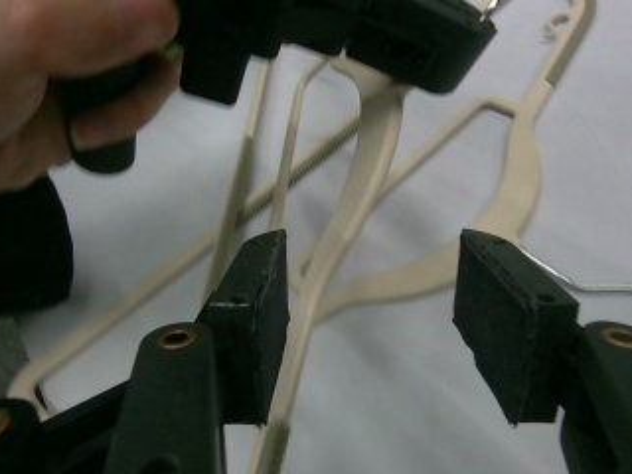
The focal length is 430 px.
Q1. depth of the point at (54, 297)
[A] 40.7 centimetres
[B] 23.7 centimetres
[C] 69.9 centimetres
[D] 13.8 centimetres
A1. B

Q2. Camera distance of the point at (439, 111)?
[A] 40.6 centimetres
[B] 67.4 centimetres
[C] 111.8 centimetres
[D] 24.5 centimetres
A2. D

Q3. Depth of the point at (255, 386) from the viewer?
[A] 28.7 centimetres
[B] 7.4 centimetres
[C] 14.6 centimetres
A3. B

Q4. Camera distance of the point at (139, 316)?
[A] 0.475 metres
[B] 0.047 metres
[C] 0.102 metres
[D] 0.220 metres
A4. D

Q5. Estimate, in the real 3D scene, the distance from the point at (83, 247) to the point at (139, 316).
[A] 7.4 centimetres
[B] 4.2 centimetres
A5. A

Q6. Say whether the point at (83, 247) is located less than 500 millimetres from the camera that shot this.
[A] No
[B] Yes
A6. B

